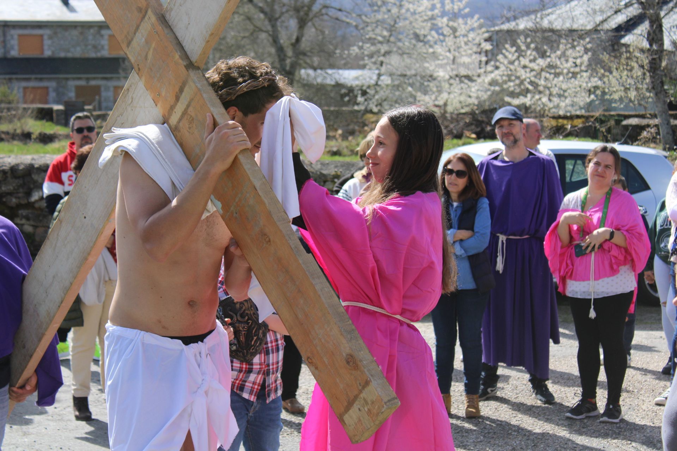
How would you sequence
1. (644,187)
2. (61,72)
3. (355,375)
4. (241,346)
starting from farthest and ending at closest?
1. (61,72)
2. (644,187)
3. (241,346)
4. (355,375)

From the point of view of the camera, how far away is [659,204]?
17.1 ft

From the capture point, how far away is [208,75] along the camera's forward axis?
6.91 ft

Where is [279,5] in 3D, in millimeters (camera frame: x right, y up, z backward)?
(-2316, 8687, -24609)

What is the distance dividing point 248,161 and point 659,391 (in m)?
4.74

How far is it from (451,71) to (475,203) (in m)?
21.3

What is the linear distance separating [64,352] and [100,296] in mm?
1560

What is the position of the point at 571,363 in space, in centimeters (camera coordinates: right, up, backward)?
(217, -129, -582)

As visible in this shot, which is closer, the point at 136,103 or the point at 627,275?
the point at 136,103

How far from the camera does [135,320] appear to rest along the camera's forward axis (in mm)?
1953

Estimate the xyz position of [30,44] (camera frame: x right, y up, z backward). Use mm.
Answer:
(-21210, 12454, -42906)

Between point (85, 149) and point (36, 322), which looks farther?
point (85, 149)

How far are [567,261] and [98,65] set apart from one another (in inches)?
1699

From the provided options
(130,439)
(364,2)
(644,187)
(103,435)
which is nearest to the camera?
(130,439)

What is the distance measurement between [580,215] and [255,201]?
11.8 ft

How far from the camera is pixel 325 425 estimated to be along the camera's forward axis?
2160mm

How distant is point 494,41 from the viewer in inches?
1076

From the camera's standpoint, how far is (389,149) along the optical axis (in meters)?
2.28

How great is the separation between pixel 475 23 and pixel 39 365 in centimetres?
2593

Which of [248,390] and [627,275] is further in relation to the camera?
[627,275]

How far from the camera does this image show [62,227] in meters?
2.10

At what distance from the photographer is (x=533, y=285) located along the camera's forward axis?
502cm

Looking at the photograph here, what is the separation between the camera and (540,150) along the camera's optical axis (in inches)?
240
